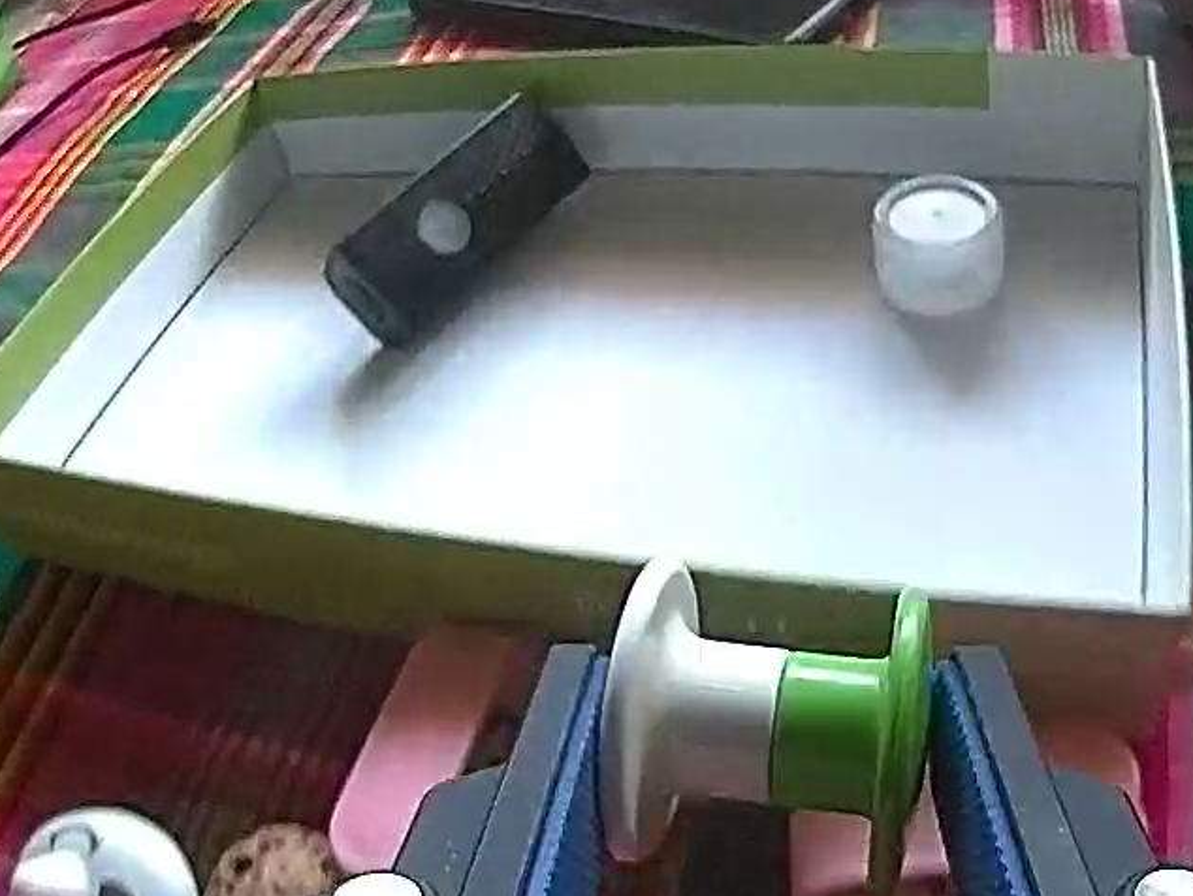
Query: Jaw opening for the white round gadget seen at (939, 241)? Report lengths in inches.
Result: 1.1
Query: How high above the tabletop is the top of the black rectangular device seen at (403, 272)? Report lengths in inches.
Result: 1.1
